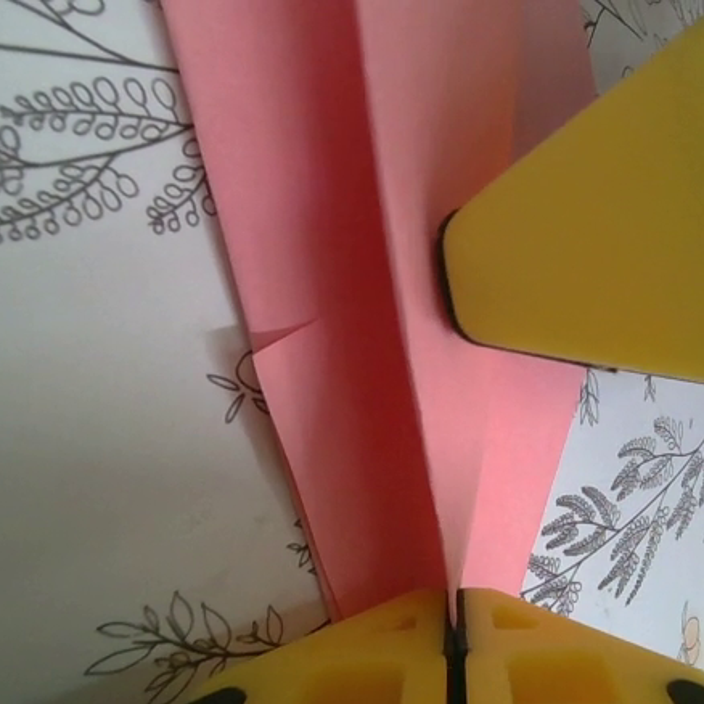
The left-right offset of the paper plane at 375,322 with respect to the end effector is 0.011 meters left.
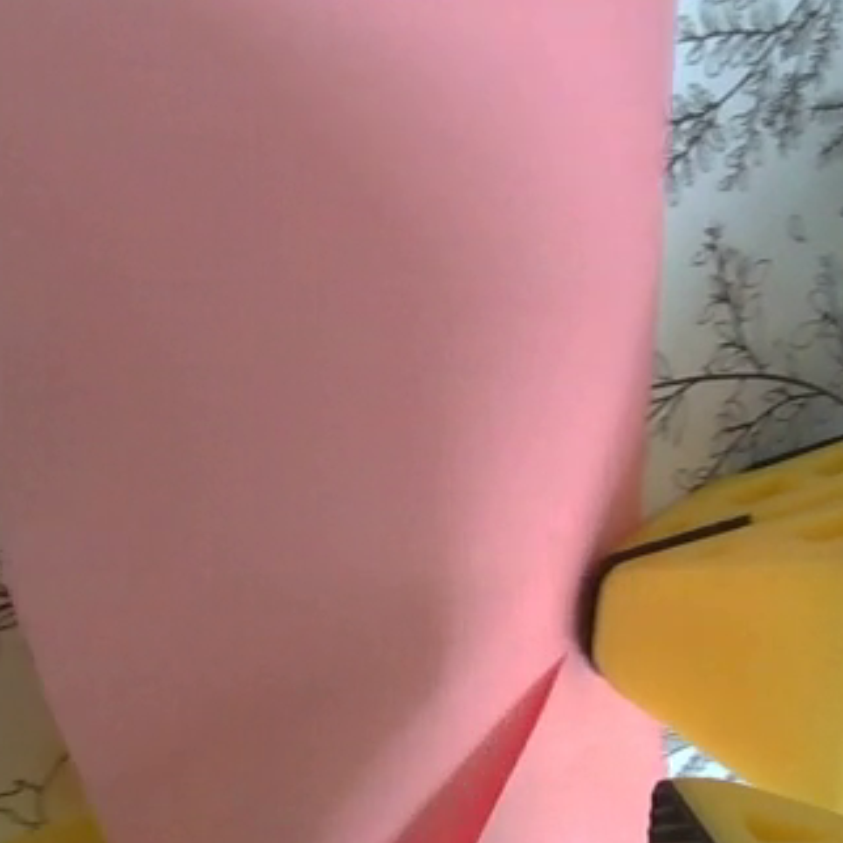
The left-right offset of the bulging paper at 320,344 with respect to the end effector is 0.012 meters left.
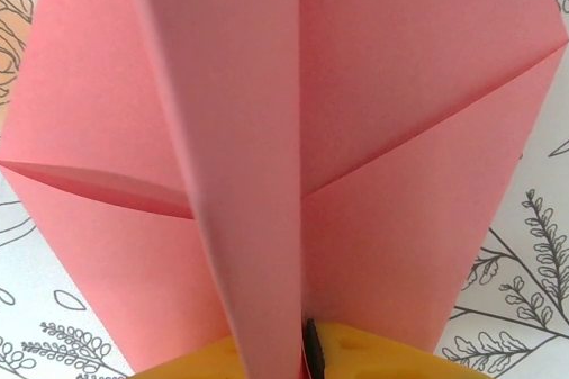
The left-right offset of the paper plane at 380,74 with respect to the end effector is 0.014 meters right.
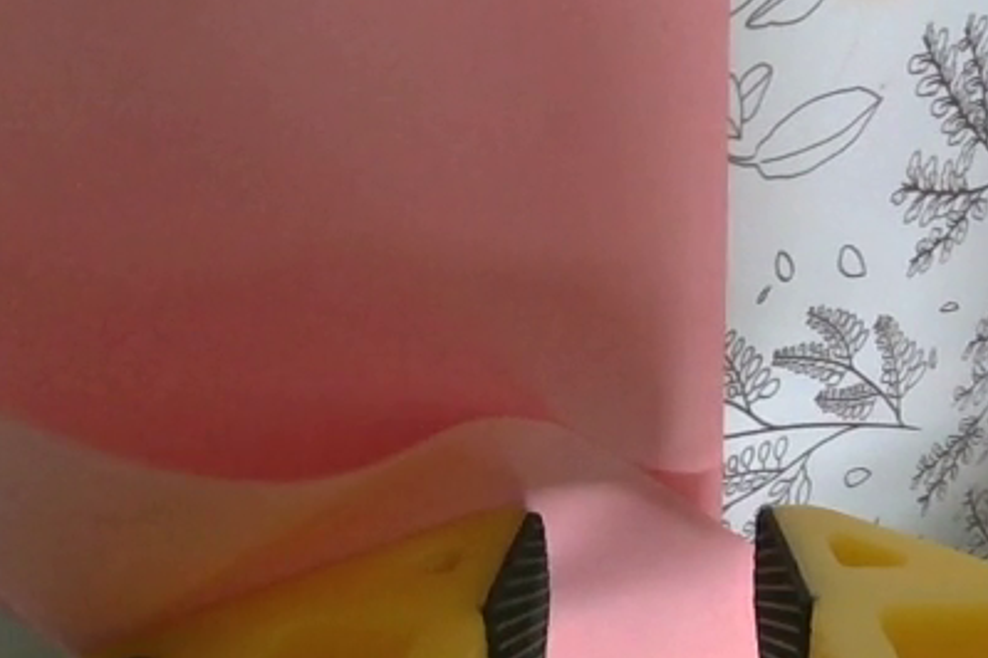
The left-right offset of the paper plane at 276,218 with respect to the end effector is 0.026 meters left.
